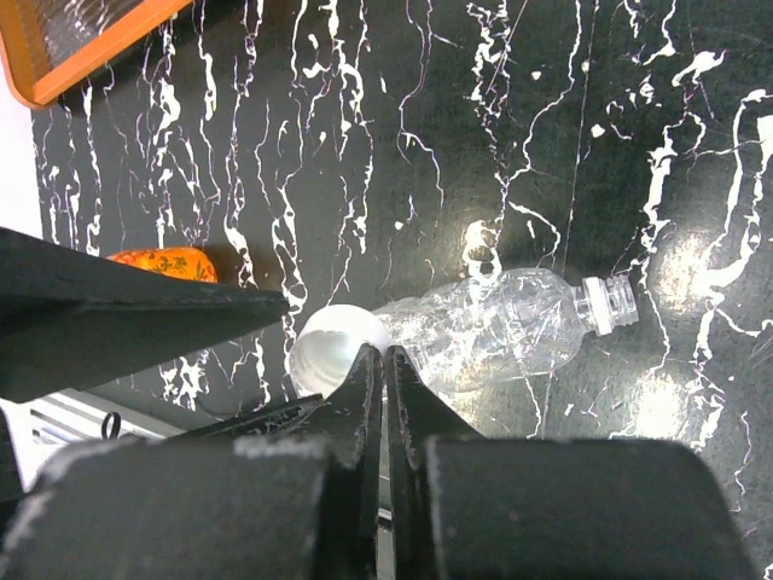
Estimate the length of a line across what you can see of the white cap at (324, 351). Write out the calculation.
Real size ~ 3.3 cm
Edge pixels: (291, 377), (374, 315)
Apparent size = sqrt((374 - 291)**2 + (377 - 315)**2) = 104 px
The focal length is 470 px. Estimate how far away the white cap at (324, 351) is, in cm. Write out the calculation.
Distance from the camera = focal length * real size / apparent size = 470 * 3.3 / 104 = 14.9 cm
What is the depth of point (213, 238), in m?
0.42
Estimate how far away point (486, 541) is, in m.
0.03
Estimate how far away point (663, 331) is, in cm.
26.3
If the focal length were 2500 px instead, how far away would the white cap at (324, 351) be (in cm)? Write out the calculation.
Distance from the camera = focal length * real size / apparent size = 2500 * 3.3 / 104 = 79.3 cm
